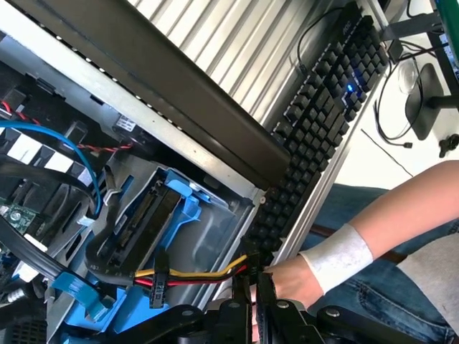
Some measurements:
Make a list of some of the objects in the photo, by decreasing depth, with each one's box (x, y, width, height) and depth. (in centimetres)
1. black monitor stand: [405, 63, 54, 77], 85.9 cm
2. black cable: [374, 58, 50, 90], 79.3 cm
3. black computer keyboard: [247, 2, 141, 263], 42.9 cm
4. white wristband: [300, 224, 73, 70], 33.9 cm
5. blue cable: [0, 120, 102, 96], 17.9 cm
6. black cable: [0, 161, 95, 53], 16.0 cm
7. black cable: [0, 216, 73, 64], 11.2 cm

